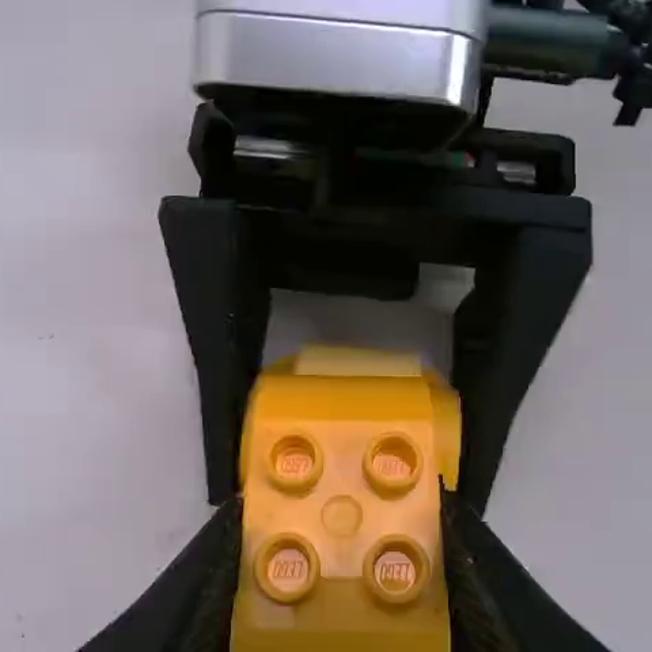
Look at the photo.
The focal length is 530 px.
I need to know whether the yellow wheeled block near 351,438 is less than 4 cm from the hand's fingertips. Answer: Yes.
